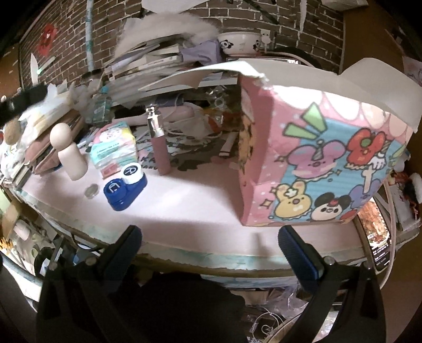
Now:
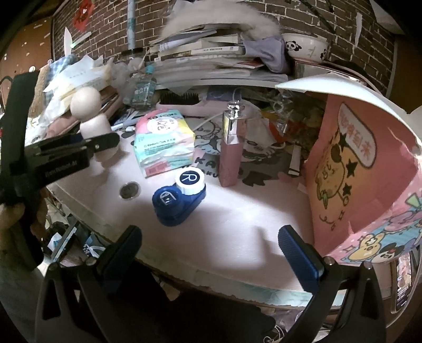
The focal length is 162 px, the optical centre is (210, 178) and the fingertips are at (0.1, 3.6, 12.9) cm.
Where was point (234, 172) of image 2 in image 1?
[165, 161]
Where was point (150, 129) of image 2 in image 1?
[102, 139]
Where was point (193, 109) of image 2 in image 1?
[141, 118]
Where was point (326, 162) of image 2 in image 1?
[240, 135]
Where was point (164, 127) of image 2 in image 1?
[112, 136]
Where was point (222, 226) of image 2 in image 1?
[157, 204]
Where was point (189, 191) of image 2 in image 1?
[131, 181]
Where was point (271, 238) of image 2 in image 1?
[199, 208]
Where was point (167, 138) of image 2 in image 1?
[113, 144]
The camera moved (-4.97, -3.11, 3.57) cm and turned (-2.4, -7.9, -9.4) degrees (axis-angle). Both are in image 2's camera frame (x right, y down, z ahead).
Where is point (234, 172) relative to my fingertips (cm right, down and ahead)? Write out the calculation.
In image 1: (165, 161)
Lens distortion: small
With the camera's turn undone = (165, 161) rotated by (2.4, 7.9, 9.4) degrees = (192, 149)
Parallax in x = 192 - 234 = -42 px
Pixels from centre = 192 - 210 = -18 px
Depth = (focal length * move right - pixels from centre * move ahead) / parallax = (162 * (-4.97) - (-18) * 3.57) / (-42) = (-805.14 - (-64.26)) / (-42) = -740.88 / (-42) = 17.6 cm
Right of the camera = (x - centre x) * depth / focal length = (234 - 210) * 17.6 / 162 = 2.6 cm
Down from the camera = (y - centre y) * depth / focal length = (172 - 178) * 17.6 / 162 = -0.7 cm
From the fingertips = (right, down, depth) - fingertips = (2.6, -0.7, 17.6) - (0.1, 3.6, 12.9) = (2.5, -4.3, 4.7) cm
If I closed now, would that point be between the fingertips? no
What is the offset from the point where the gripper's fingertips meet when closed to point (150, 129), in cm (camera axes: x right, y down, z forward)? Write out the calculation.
In image 1: (102, 139)
Lens distortion: too large to triangulate
Estimated depth ~ 17.3 cm
Right of the camera ~ -7.0 cm
Down from the camera ~ -5.8 cm
From the fingertips = (right, down, depth) - fingertips = (-7.0, -5.8, 17.3) - (0.1, 3.6, 12.9) = (-7.1, -9.4, 4.4) cm
If I closed now, would that point be between the fingertips? no
